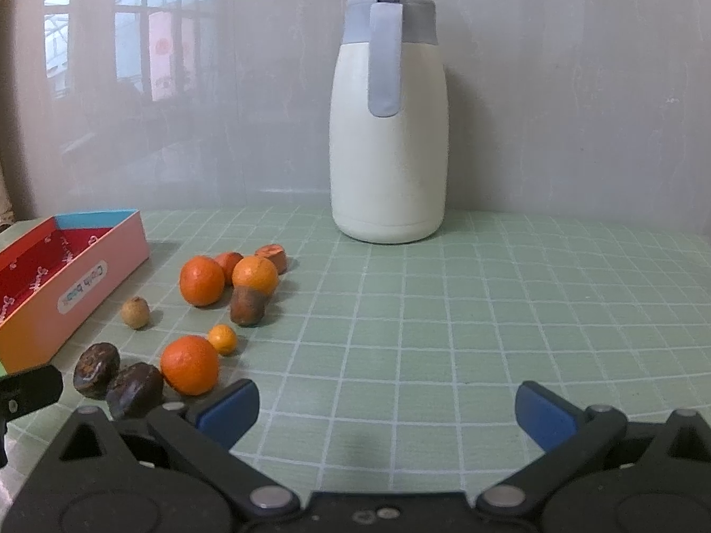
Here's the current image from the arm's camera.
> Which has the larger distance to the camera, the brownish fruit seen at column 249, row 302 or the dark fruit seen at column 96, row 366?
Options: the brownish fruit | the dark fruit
the brownish fruit
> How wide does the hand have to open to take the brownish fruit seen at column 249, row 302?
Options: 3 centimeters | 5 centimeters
3 centimeters
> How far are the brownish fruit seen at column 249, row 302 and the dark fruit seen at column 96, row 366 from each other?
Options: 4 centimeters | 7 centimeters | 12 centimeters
12 centimeters
